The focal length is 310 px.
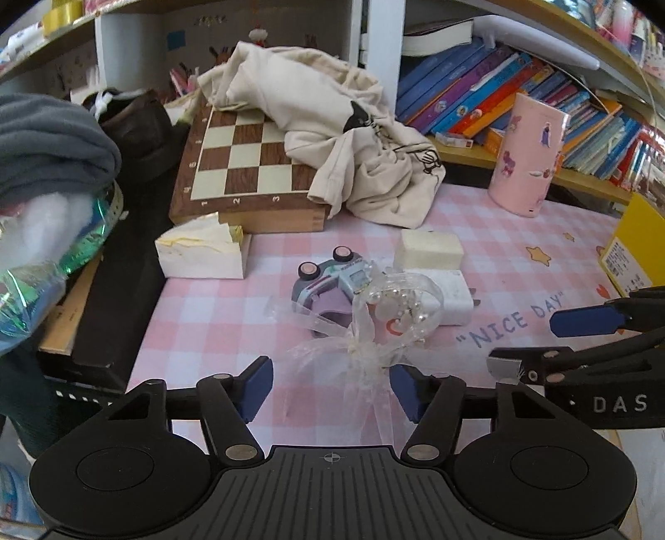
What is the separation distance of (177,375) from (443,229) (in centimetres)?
29.4

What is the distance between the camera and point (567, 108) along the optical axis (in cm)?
37.8

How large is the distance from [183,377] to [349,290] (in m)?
0.128

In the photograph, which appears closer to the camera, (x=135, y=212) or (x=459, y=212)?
(x=135, y=212)

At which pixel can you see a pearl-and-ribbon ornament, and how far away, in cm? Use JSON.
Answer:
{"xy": [395, 308], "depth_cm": 19.6}

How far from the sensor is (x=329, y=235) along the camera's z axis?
305 mm

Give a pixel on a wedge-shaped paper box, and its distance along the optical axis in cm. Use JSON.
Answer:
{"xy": [204, 249], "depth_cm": 23.6}

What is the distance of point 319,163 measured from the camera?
0.860ft

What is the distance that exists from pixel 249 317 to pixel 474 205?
0.318 m

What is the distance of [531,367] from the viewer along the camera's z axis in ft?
0.409

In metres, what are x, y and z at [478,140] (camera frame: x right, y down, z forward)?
(0.247, -0.251, 0.447)

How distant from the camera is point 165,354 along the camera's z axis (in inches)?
7.80

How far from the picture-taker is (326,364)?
8.00 inches

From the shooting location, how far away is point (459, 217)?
1.141 ft

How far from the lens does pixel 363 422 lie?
0.576ft

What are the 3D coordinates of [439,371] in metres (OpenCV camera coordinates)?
(0.074, 0.059, 0.202)

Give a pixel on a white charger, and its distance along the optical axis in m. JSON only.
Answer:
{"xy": [449, 295], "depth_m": 0.217}

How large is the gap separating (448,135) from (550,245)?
0.234 metres

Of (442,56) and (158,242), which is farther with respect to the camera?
(442,56)

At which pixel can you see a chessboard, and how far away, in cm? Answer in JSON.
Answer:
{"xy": [237, 166], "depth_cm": 27.1}

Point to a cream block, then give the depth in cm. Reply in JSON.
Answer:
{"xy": [428, 249], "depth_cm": 23.4}

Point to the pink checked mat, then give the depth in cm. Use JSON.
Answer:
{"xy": [216, 332], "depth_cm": 21.6}

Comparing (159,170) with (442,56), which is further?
(442,56)
